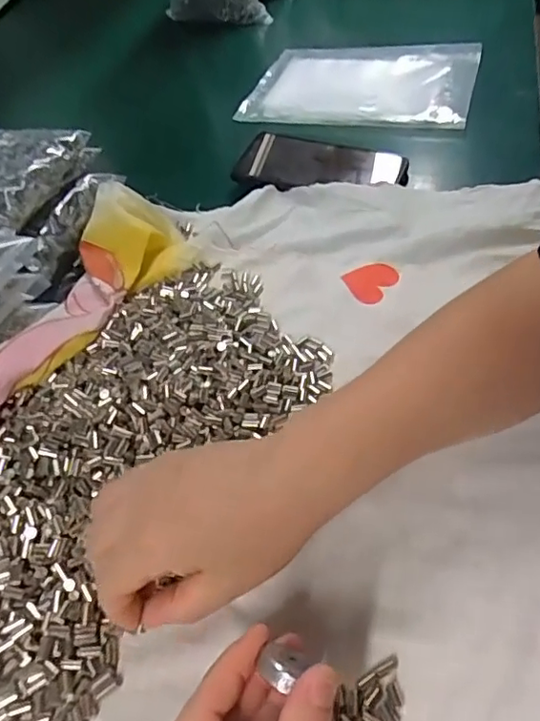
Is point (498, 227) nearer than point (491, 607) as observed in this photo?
No

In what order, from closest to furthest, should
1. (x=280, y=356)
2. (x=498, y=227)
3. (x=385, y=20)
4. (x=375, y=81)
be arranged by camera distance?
(x=280, y=356) → (x=498, y=227) → (x=375, y=81) → (x=385, y=20)

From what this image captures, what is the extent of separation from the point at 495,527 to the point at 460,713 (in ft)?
0.315

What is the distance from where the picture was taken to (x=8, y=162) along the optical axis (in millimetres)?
468

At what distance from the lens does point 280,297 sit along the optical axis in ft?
1.505

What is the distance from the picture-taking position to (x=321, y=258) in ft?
1.605

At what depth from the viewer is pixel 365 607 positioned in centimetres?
29.7

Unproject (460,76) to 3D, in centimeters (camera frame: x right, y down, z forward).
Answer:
(21.4, -31.8, 62.8)

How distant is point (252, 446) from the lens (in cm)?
28.2

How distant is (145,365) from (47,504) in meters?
0.108

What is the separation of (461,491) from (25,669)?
250mm

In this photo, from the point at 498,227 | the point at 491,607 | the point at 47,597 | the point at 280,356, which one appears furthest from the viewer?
the point at 498,227

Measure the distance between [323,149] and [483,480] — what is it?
0.376 m

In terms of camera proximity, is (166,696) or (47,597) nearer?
(166,696)

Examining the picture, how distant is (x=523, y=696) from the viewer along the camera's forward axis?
25.9 centimetres

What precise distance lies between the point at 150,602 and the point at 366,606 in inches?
4.31

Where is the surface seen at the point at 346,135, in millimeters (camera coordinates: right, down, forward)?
(87, -250, 635)

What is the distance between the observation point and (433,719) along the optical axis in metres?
0.261

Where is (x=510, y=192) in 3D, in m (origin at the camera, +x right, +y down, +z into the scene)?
(0.221, -0.154, 0.508)

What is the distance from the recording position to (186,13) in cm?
90.0

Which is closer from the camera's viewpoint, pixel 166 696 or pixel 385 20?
pixel 166 696

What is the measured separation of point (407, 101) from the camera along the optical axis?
62.2cm

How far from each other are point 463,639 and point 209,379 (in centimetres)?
21.9
